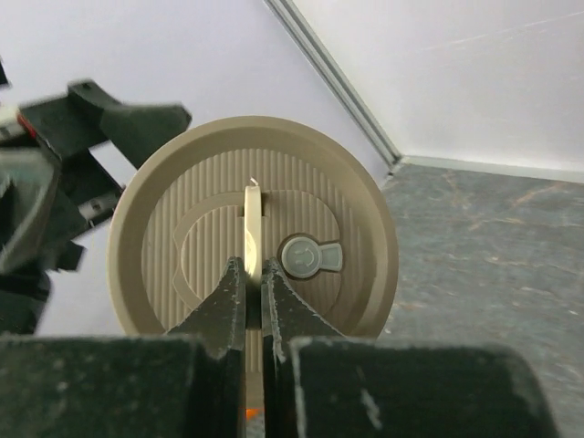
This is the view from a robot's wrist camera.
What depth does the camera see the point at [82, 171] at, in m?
Approx. 0.275m.
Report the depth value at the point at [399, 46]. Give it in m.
Approx. 0.652m.
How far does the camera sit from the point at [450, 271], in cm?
Approx. 61.9cm.
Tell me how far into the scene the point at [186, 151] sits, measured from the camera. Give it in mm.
Approx. 156mm.
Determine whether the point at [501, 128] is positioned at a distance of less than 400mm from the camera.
Nope.
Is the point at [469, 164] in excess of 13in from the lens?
Yep.
